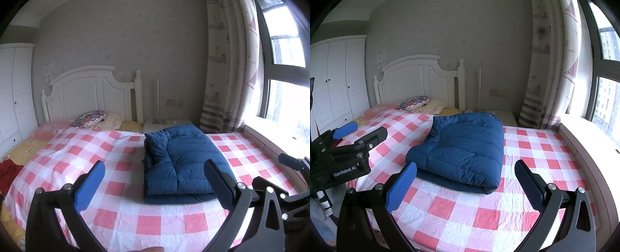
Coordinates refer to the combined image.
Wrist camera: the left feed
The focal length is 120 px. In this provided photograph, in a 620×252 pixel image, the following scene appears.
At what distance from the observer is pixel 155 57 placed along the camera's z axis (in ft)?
3.592

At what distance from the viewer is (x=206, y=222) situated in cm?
20.1

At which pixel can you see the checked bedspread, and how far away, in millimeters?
[120, 217], 229 millimeters

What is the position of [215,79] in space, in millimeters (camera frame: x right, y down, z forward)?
(549, -446, 911)

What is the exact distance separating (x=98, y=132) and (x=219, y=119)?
0.950 metres

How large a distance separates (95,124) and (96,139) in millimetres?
523

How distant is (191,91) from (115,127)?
2.891ft

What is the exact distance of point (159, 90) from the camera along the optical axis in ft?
4.014

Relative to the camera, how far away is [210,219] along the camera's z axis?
0.205m

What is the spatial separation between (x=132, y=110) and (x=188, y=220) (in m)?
1.183

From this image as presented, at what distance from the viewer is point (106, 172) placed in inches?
15.31

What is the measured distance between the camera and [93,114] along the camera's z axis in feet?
3.529

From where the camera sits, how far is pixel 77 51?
1.006m

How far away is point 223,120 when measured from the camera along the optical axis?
85.0 cm

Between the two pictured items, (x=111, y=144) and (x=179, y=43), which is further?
(x=179, y=43)

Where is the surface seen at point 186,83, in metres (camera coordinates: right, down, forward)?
(0.350, -0.488, 1.194)

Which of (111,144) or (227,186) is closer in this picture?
(227,186)

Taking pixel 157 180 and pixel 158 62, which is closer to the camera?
pixel 157 180
